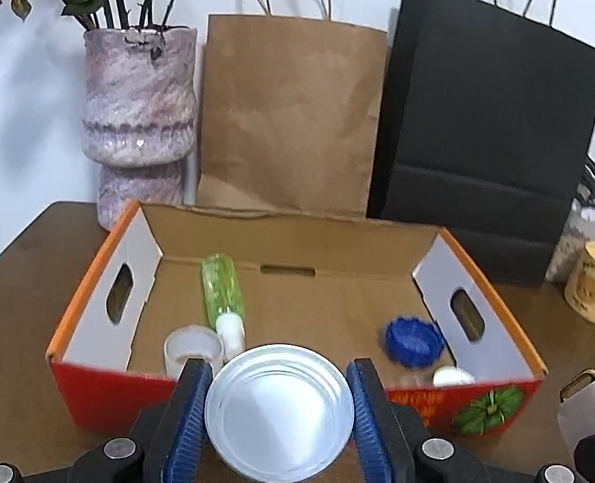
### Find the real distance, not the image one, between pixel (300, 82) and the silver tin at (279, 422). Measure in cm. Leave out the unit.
39.4

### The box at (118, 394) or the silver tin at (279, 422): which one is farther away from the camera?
box

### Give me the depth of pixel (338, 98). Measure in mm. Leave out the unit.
434

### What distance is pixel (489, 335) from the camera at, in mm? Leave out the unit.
315

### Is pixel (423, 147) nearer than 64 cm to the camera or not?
Yep

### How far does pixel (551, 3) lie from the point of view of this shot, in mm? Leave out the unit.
421

